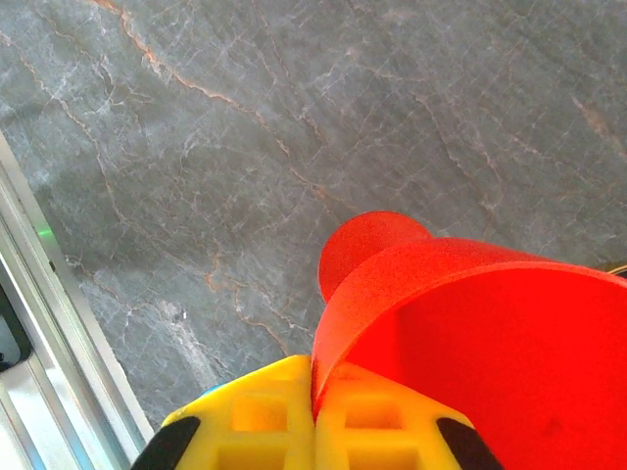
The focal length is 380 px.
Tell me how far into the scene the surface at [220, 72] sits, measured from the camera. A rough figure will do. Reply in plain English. Depth: 28 cm.
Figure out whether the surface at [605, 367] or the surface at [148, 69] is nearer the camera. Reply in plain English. It's the surface at [605, 367].
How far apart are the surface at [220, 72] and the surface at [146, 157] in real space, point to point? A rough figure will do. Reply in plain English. Best guess: 8 cm.
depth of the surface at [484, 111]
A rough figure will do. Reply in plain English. 28 cm.
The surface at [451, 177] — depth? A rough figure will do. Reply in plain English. 28 cm.
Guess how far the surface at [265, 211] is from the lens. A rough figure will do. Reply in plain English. Close to 28 cm.
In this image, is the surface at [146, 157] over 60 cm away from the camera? No
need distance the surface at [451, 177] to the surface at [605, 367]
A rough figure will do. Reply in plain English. approx 19 cm
